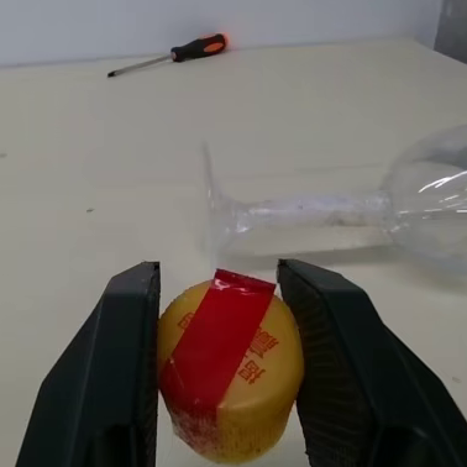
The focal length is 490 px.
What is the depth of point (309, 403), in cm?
7.8
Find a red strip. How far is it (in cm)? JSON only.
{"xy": [204, 362], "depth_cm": 7.6}
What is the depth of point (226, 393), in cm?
7.3
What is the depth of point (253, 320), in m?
0.079
